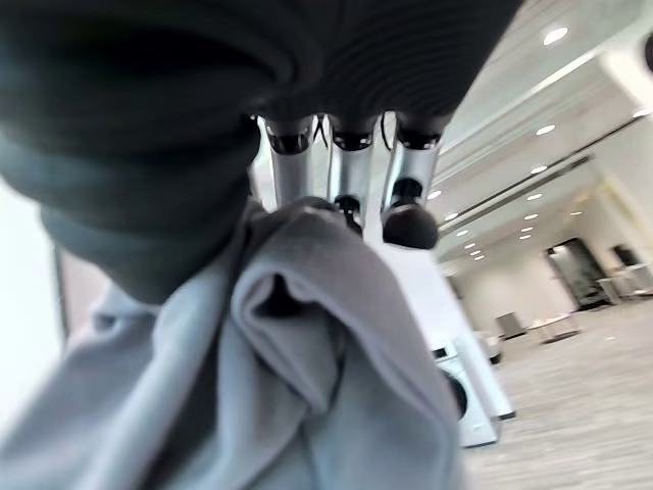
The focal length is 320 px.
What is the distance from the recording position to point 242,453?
64 mm

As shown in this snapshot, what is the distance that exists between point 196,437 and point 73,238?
4.7cm

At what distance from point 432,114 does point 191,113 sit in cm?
6.4

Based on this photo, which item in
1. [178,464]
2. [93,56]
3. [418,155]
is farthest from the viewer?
[418,155]

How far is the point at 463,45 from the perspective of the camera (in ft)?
0.224

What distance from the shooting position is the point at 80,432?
0.239 ft

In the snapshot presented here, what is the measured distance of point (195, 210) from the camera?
0.206 feet

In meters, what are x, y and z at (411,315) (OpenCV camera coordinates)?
(0.025, 0.014, 0.080)

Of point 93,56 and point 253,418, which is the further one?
point 253,418

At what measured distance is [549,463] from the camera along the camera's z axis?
1.491 m

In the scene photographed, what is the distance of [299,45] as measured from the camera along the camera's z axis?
5.7 cm

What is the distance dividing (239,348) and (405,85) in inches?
2.78

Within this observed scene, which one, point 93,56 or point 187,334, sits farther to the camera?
point 187,334

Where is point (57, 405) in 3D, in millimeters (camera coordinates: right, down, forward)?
(-60, 34, 76)

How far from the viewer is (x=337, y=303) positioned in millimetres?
68

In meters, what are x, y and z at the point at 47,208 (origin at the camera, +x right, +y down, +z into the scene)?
(-0.051, -0.010, 0.063)

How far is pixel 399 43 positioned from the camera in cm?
6.5

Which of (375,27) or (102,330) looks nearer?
(375,27)

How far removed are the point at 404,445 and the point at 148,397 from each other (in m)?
0.053

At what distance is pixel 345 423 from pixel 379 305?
2.6 cm

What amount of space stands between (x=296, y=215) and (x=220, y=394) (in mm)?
44

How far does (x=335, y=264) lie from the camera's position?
74mm

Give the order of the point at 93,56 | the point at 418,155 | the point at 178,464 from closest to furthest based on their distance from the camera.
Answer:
the point at 93,56, the point at 178,464, the point at 418,155
